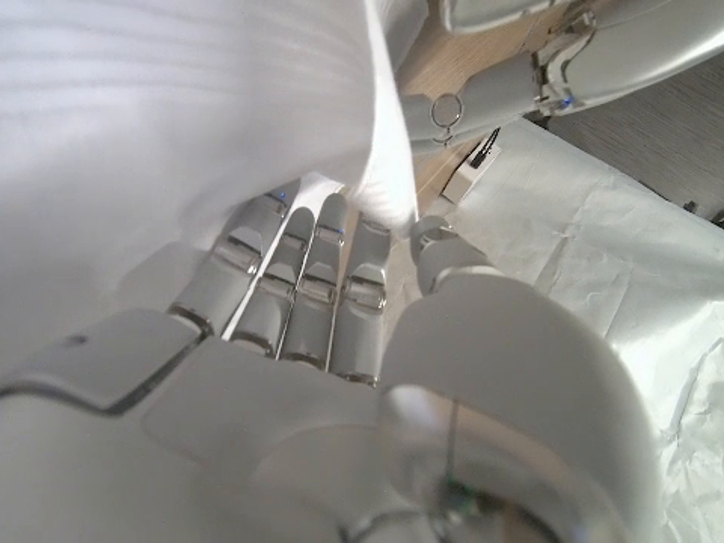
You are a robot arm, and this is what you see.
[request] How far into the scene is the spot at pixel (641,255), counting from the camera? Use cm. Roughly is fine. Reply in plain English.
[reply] The spot at pixel (641,255) lies at roughly 73 cm from the camera.
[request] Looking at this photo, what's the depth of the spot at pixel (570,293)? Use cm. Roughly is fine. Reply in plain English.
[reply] The depth of the spot at pixel (570,293) is 64 cm.
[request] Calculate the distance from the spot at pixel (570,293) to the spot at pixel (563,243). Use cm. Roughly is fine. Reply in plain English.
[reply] The distance from the spot at pixel (570,293) to the spot at pixel (563,243) is 13 cm.
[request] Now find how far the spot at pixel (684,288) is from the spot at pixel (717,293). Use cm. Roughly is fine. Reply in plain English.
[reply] A string stretched from the spot at pixel (717,293) to the spot at pixel (684,288) would measure 6 cm.
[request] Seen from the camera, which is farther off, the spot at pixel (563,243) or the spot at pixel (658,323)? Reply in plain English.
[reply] In terms of distance to the camera, between the spot at pixel (563,243) and the spot at pixel (658,323) the larger belongs to the spot at pixel (563,243).
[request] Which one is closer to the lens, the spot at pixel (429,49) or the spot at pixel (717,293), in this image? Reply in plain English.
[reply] Looking at the spot at pixel (429,49) and the spot at pixel (717,293), what sits nearer the lens is the spot at pixel (429,49).
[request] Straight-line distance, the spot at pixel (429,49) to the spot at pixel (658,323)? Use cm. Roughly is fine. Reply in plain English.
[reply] The real-world distance between the spot at pixel (429,49) and the spot at pixel (658,323) is approximately 65 cm.
